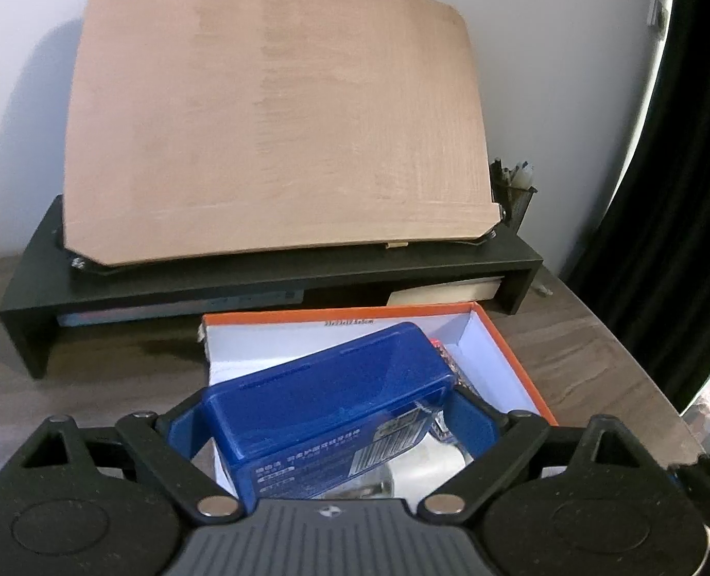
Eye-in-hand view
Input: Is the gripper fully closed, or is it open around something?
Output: The gripper is partly open, with its jaws on either side of a blue case.
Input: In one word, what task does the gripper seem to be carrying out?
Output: Grasping
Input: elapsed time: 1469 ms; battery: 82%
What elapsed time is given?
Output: The elapsed time given is 1469 ms.
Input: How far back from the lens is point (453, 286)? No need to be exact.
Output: 379 mm
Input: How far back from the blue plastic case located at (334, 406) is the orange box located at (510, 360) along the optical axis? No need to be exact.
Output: 168 mm
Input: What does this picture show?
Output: A black gripper holds a blue plastic case over an open white box with an orange rim, on a wooden desk with a black stand and a sheet of cardboard behind.
